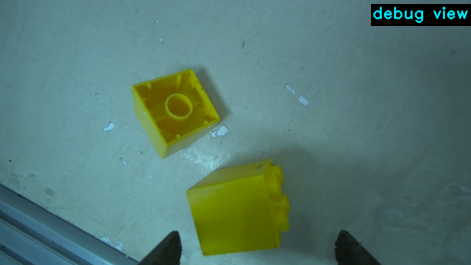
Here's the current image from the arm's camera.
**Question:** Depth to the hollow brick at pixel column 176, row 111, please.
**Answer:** 3.9in

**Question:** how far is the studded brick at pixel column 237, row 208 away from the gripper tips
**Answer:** 1.0in

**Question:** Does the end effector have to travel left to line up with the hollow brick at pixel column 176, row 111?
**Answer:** Yes

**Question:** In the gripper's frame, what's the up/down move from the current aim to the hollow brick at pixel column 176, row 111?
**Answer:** 2.1in up

